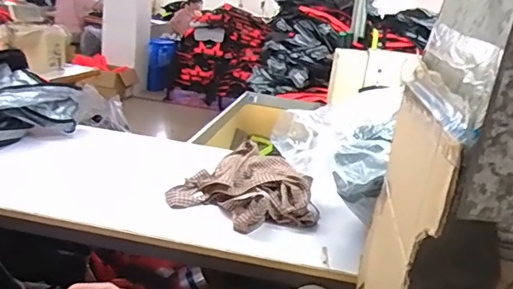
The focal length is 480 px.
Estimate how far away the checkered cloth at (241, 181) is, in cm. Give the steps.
Endpoints: (186, 178), (315, 225)
Actual size ≈ 32.0 cm
Apparent size = √((315 − 186)² + (225 − 178)²) = 137 px
Distance = focal length × actual size ÷ apparent size = 480 × 32.0 ÷ 137 = 112.1 cm
